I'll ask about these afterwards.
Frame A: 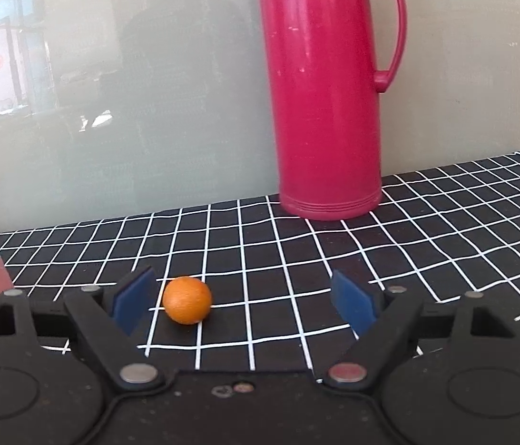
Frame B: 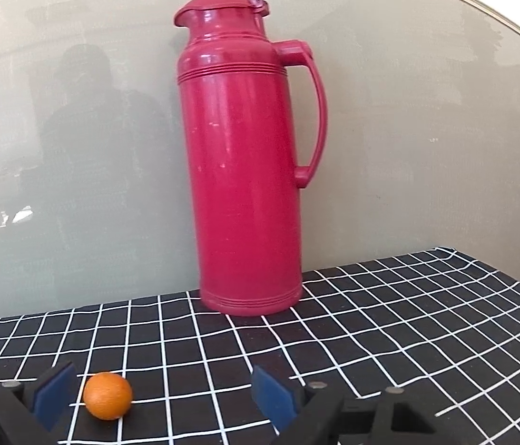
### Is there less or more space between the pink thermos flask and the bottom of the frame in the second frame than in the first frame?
Less.

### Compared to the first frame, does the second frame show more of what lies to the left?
No.

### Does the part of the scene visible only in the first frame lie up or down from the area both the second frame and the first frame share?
Down.

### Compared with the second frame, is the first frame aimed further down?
Yes.

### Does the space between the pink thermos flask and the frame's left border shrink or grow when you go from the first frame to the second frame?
Shrink.

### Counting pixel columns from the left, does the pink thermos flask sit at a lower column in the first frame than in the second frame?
No.

